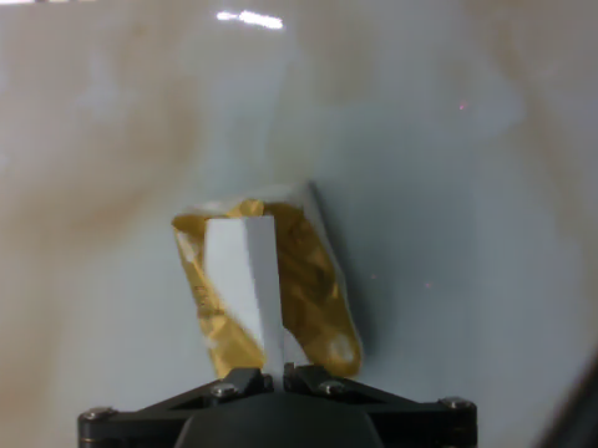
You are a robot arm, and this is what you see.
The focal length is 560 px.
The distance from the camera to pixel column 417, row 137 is 0.431 m.
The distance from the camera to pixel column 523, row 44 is 0.430 m.
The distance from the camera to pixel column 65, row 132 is 0.421 m.
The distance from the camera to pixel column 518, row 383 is 0.448 m.
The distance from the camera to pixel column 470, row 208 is 0.436 m.
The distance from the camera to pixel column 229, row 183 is 0.428 m.
